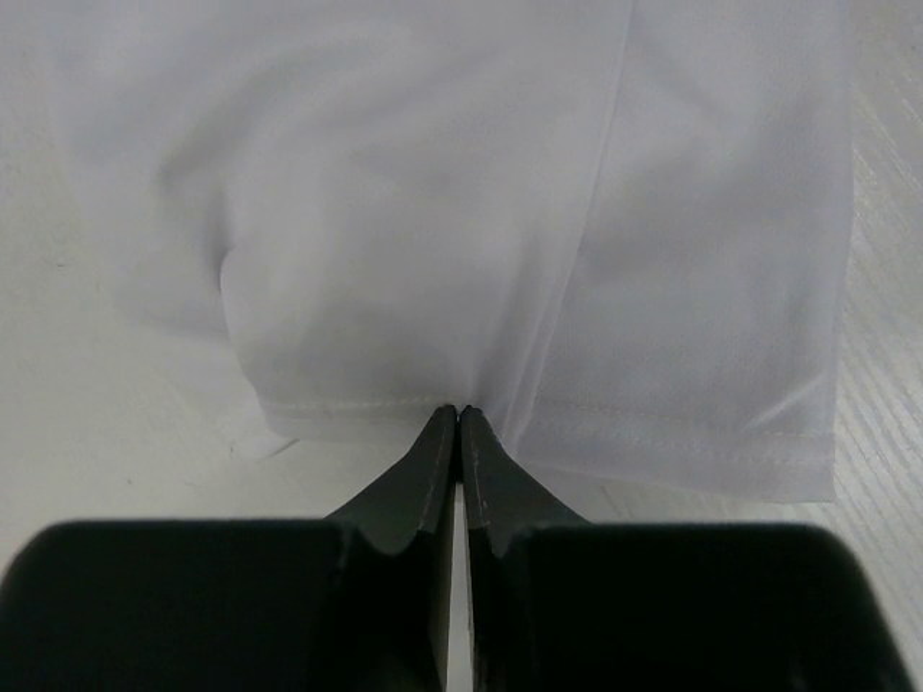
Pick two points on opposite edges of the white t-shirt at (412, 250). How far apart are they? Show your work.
Actual size ≈ 21.9 cm
Endpoints: (101, 250), (847, 250)
Size in pixels = 847 - 101 = 746 px
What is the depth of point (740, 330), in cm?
13.5
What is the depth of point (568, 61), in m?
0.140
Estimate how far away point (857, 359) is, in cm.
13.3
